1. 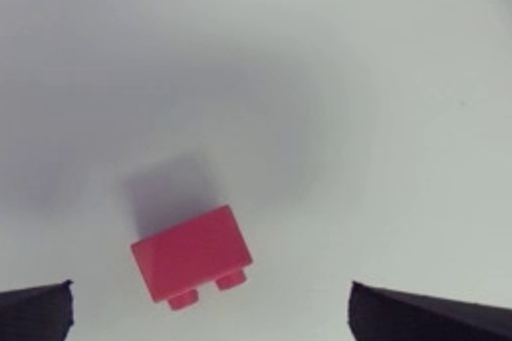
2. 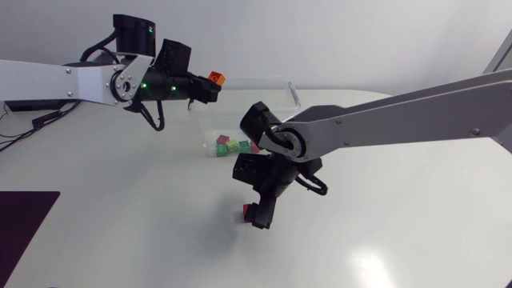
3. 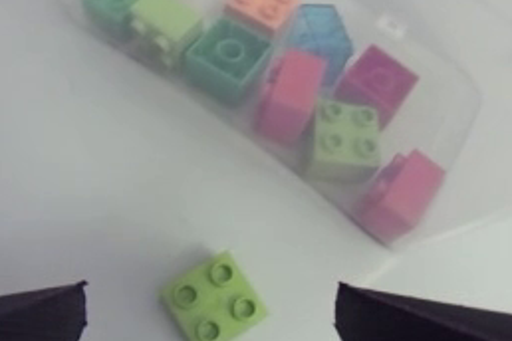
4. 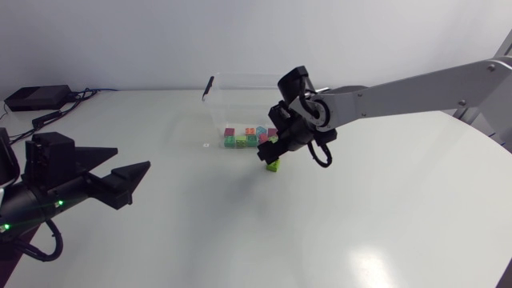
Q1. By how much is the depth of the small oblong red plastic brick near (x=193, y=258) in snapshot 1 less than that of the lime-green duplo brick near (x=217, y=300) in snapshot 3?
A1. 4.0 centimeters

